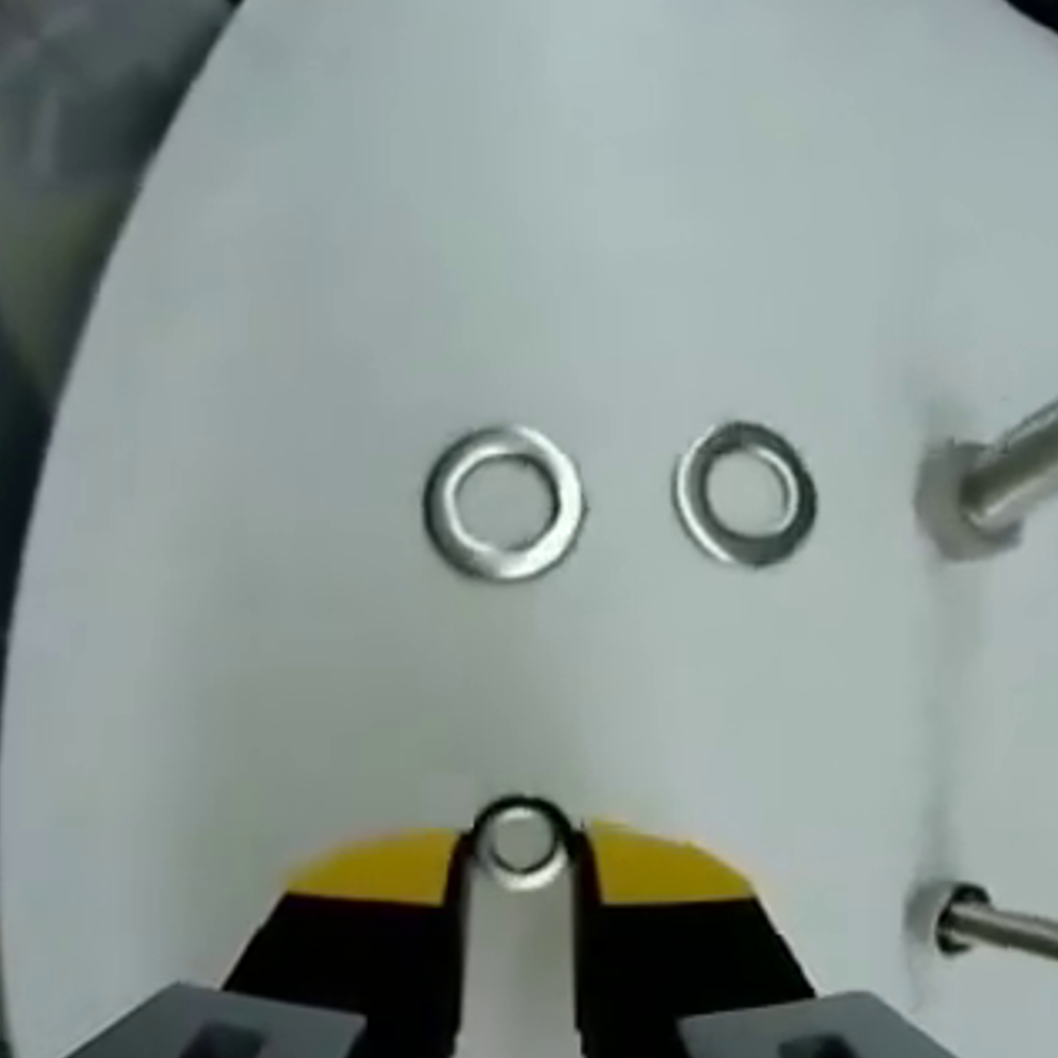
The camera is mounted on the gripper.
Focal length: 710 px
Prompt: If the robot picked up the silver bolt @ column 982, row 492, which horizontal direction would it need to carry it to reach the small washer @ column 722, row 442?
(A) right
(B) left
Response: (B) left

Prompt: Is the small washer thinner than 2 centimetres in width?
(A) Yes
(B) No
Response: (B) No

